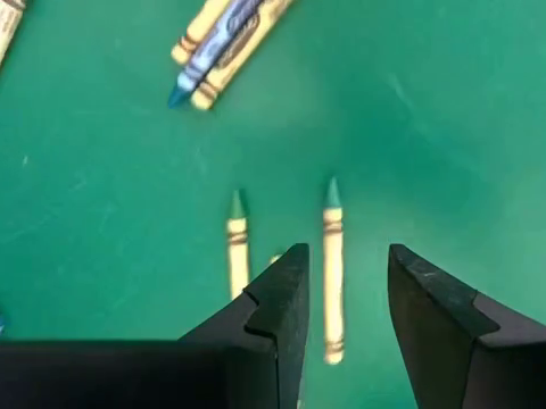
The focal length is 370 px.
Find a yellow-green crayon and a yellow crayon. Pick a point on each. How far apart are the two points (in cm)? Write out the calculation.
Yellow-green crayon: at (334, 210), depth: about 16.8 cm
Yellow crayon: at (258, 26), depth: about 15.1 cm
Offset in the image plane: about 8.2 cm
Depth offset = 16.8 - 15.1 = 1.7 cm
Straight-line distance = sqrt(offset in the image plane^2 + depth offset^2) = sqrt(8.2^2 + 1.7^2) = 8.4 cm
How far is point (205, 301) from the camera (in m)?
0.190
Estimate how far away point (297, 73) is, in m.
0.159
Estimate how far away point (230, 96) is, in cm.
16.5
